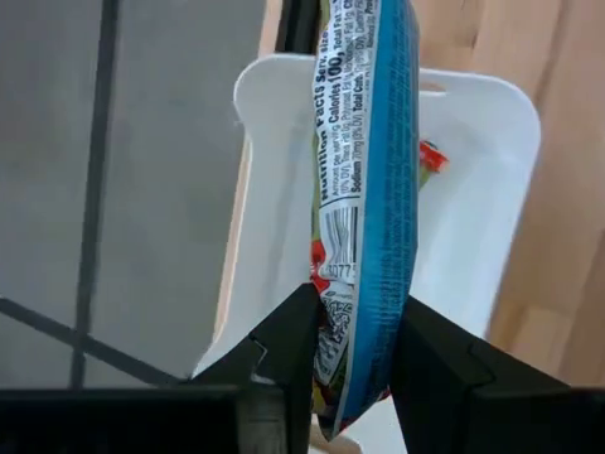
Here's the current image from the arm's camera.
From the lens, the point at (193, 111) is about 129.7 cm away.
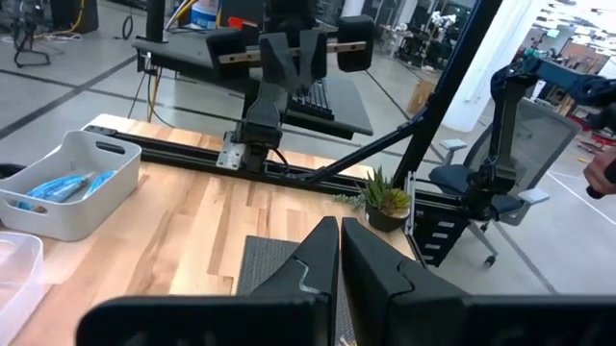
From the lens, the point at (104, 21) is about 426.4 cm away.
